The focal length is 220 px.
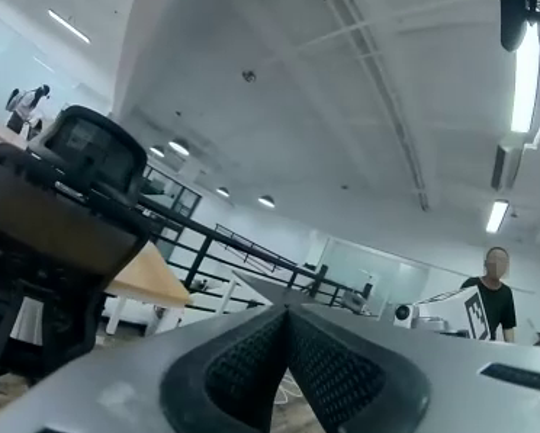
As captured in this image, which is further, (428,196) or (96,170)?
(428,196)

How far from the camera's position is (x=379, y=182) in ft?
14.785

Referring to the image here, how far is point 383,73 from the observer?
1.966 metres

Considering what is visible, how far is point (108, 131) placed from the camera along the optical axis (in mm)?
495

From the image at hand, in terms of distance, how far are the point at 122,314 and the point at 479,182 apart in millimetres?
4861

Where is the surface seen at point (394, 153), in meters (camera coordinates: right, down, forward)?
(2.151, -1.074, 3.373)

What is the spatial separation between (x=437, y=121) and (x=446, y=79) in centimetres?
67.7

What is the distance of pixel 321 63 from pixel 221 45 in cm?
157.9

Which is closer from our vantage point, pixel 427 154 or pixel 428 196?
pixel 427 154

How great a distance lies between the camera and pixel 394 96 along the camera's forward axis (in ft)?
7.189

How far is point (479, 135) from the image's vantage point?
2.013 metres

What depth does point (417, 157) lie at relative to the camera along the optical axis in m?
3.090

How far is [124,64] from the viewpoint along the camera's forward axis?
1.992 meters

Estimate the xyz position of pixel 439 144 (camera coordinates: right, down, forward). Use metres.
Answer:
(2.449, -1.007, 2.574)

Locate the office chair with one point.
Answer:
(47,250)

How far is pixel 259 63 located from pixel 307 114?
1167 mm

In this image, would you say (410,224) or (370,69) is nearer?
(370,69)

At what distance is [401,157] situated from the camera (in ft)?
11.019
